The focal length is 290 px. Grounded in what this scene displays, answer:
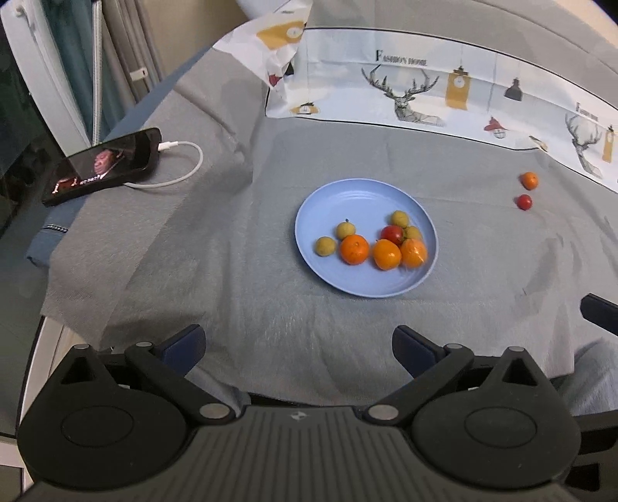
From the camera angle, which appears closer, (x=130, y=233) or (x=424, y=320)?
(x=130, y=233)

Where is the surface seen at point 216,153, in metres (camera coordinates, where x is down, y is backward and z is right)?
(-0.131, -0.332, -0.107)

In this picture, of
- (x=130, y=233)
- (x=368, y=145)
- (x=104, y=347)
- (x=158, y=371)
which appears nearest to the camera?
(x=158, y=371)

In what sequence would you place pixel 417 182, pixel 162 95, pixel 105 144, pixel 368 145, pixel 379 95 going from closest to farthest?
pixel 105 144 → pixel 162 95 → pixel 417 182 → pixel 368 145 → pixel 379 95

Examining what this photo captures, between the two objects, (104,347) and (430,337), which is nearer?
(104,347)

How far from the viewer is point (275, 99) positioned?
21.33 inches

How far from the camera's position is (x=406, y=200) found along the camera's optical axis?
0.405 metres

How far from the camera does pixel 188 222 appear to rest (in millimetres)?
291

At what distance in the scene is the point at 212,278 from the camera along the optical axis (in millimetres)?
311

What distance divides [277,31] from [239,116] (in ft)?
0.945

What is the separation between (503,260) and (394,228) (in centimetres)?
19.3

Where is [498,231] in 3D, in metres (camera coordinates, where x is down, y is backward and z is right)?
(-0.044, -0.396, 0.326)

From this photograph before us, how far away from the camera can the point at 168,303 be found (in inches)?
9.69

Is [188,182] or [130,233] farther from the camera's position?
[188,182]

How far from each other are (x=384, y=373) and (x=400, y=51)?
0.664m

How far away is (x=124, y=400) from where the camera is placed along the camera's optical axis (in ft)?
0.184

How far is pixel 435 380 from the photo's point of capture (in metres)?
0.072

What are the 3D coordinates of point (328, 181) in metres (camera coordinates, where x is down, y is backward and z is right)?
(-0.125, -0.458, 0.044)

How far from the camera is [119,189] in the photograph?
245mm

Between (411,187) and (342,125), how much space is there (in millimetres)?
208

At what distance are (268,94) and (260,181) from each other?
196mm

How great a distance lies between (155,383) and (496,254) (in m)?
0.462

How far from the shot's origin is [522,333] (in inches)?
11.81
